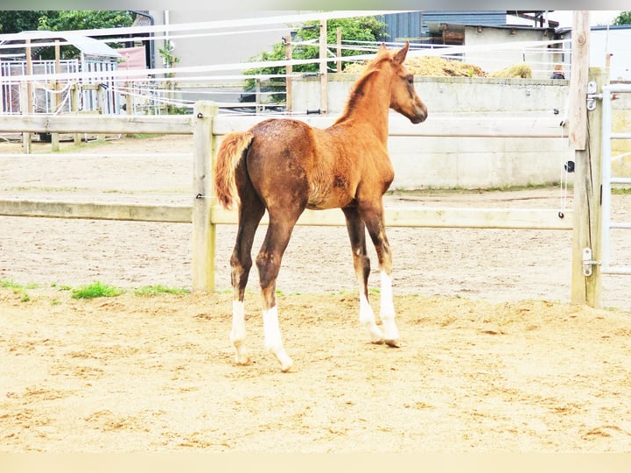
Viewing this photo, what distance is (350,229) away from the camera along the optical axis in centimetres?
482

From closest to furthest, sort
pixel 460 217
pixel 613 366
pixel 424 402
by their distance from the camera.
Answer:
pixel 424 402 → pixel 613 366 → pixel 460 217

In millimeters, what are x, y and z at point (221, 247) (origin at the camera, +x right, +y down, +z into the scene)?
(-984, 115, 8359)

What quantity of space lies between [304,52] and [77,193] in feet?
26.0

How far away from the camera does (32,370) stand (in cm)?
411

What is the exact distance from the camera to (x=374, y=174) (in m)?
4.50

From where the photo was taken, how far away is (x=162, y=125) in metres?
6.09

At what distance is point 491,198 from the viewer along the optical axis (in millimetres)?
11536

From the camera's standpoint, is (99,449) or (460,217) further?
(460,217)

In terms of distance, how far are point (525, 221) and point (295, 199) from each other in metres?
2.21

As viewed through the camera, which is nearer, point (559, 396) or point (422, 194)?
point (559, 396)

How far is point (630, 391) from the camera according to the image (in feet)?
12.1

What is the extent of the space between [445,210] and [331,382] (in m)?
2.17

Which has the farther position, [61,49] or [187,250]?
[61,49]

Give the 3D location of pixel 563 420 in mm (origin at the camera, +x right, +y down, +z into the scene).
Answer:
(994, 736, 3212)

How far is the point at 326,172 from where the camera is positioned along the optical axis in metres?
4.19

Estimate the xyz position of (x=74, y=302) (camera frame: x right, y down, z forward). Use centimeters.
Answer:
(-179, 49, 592)

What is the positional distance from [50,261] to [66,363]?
12.2 feet

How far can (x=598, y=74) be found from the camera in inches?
218

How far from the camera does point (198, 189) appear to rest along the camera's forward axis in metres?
5.92

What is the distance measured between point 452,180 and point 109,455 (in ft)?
39.7

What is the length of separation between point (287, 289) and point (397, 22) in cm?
1926

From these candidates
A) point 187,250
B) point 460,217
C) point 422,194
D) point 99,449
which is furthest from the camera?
point 422,194
